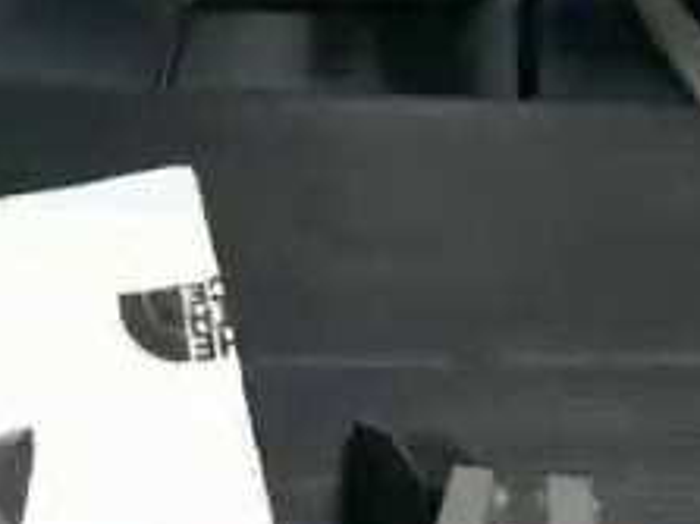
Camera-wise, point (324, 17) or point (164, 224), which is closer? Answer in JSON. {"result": "point (164, 224)"}
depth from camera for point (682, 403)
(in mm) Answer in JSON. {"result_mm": 360}
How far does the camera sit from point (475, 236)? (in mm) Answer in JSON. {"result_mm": 404}
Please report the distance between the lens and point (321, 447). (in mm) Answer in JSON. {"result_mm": 331}
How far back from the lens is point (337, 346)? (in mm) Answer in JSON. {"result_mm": 361}
